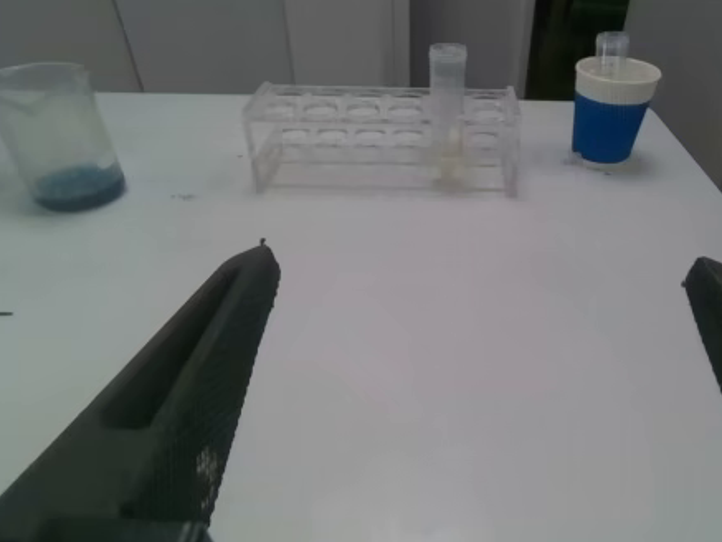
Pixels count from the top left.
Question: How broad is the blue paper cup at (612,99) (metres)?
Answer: 0.062 m

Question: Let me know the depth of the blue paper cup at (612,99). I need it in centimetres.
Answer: 48.7 cm

